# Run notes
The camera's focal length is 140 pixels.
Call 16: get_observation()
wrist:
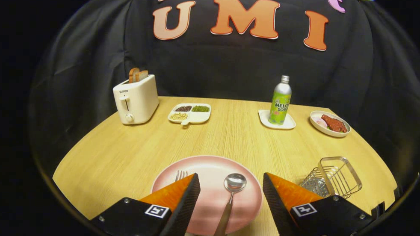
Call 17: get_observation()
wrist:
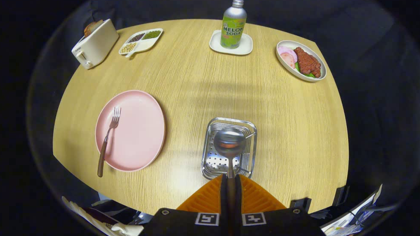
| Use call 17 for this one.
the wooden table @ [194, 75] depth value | 34.3 centimeters |
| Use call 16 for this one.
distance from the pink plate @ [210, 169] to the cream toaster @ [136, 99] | 35.1 centimeters |
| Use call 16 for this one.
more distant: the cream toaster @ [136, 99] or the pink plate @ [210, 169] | the cream toaster |
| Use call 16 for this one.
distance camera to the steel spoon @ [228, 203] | 20.3 centimeters |
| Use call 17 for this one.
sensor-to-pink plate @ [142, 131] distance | 28.9 centimeters |
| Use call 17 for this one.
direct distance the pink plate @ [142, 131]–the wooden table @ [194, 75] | 20.0 centimeters |
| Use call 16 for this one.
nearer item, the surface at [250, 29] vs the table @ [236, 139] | the table @ [236, 139] |
